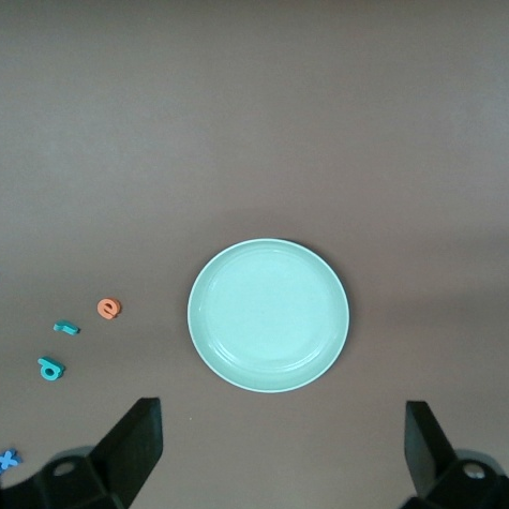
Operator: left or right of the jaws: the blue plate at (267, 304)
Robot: left
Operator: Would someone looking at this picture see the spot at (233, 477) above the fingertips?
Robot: no
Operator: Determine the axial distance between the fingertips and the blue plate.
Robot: 36.2 centimeters
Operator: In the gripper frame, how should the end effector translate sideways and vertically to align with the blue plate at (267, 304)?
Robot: 4.6 centimeters left, then 4.1 centimeters down
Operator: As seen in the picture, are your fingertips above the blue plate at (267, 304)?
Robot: no
